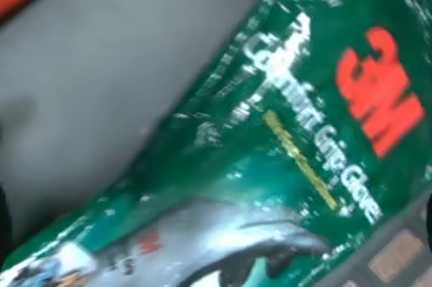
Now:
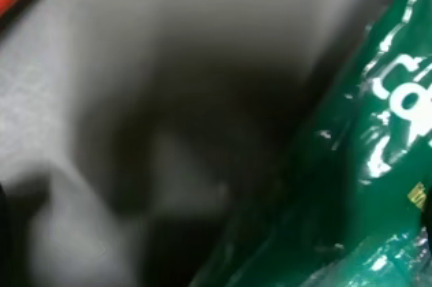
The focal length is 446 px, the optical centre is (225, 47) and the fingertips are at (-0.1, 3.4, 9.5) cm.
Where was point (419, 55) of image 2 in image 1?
[269, 33]
